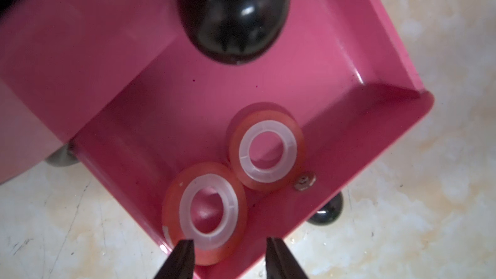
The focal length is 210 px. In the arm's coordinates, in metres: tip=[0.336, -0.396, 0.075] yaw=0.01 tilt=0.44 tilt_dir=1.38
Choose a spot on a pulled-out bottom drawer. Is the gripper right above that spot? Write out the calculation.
Pulled-out bottom drawer: pixel (348, 127)
Going straight down, the gripper lands at: (222, 212)
Gap right in the picture ≈ 0.092 m
Gap up in the picture ≈ 0.051 m
Picture right, in the arm's axes = (cos(yaw), sin(yaw)) = (cos(0.01), sin(0.01)) = (1.000, 0.010)
Picture up, in the arm's axes = (-sin(yaw), cos(yaw)) = (-0.010, 1.000)
Move = gap right · picture right + gap up · picture up = 0.092 · (1.000, 0.010) + 0.051 · (-0.010, 1.000) = (0.091, 0.052) m
Goal = tip + move = (0.336, -0.396) + (0.091, 0.052) = (0.427, -0.344) m
Length of the move = √(0.091² + 0.052²) = 0.105 m
Lined up (within 0.02 m)? 0.105 ≥ 0.02, so no
